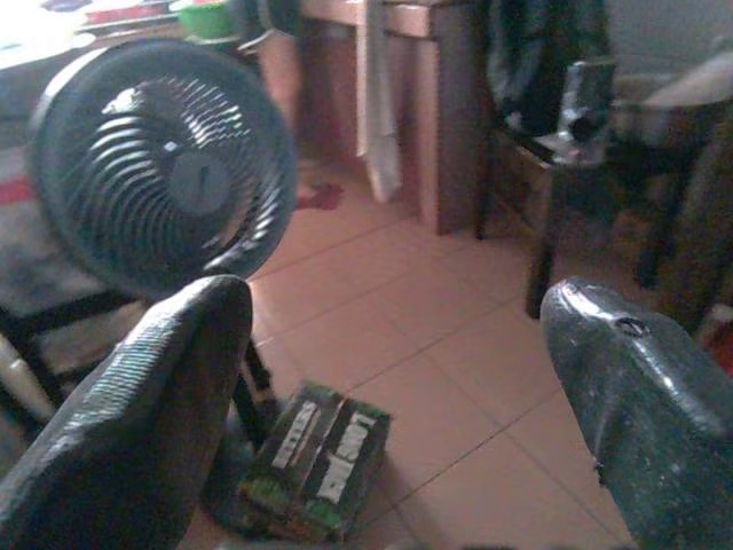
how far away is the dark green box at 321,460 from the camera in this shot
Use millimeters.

About 758 millimeters.

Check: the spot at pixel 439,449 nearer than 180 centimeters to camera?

Yes.

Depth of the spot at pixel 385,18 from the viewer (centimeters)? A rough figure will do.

About 128 centimeters.

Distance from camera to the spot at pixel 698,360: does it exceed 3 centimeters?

Yes.

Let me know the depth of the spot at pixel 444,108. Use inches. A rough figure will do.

About 49 inches.

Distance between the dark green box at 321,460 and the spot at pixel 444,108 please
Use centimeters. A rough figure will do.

About 94 centimeters.

